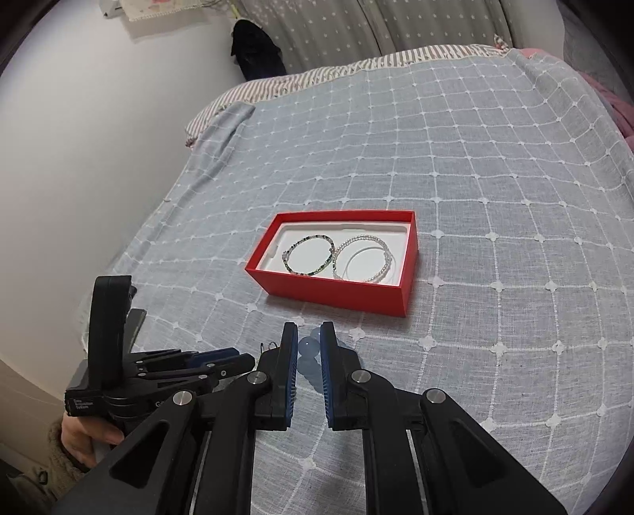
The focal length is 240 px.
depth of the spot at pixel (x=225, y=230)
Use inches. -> 18.9 in
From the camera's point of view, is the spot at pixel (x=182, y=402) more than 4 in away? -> No
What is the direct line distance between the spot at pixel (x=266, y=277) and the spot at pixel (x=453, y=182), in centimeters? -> 32.1 cm
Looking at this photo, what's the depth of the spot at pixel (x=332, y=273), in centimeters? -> 25.7 cm
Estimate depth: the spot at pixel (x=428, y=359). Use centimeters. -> 19.6 cm
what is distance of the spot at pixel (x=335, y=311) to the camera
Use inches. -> 10.7 in
